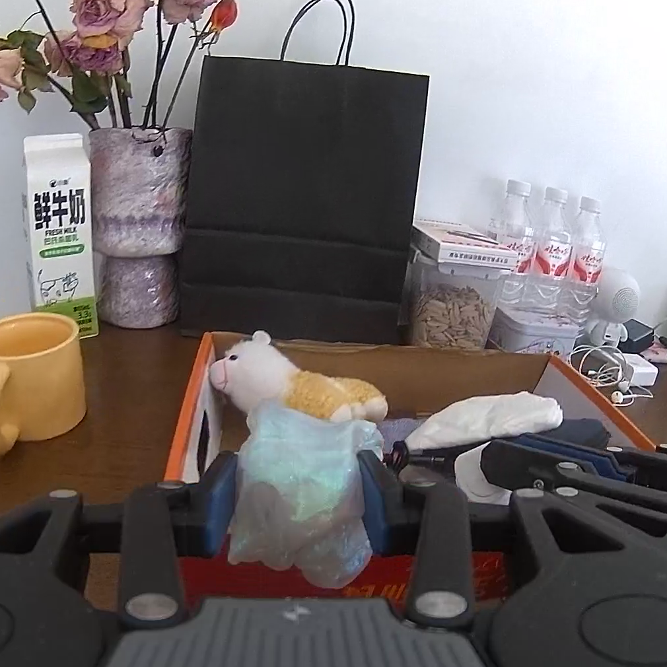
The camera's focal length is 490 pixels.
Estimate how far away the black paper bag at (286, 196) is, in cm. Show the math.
Physical size: about 24.8 cm
Edges: (189, 186), (413, 210)
Size in pixels = sqrt((413 - 189)^2 + (210 - 186)^2) = 225 px
Distance = focal length * physical size / size in pixels = 490 * 24.8 / 225 = 54.0 cm
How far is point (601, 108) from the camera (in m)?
0.56
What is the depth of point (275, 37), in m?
0.54
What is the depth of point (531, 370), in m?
0.44
